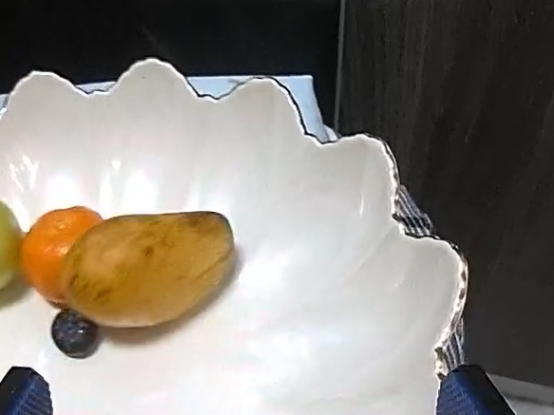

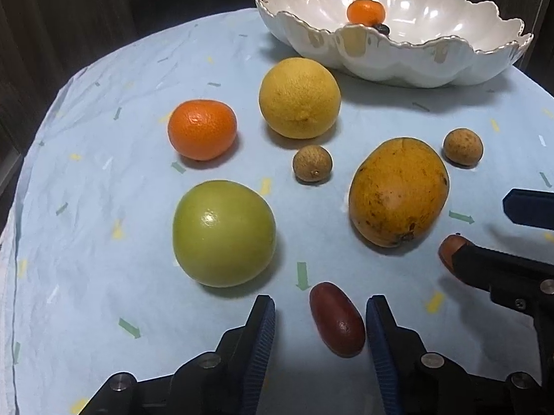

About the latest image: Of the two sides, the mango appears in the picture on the right.
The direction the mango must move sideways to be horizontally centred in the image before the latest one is right.
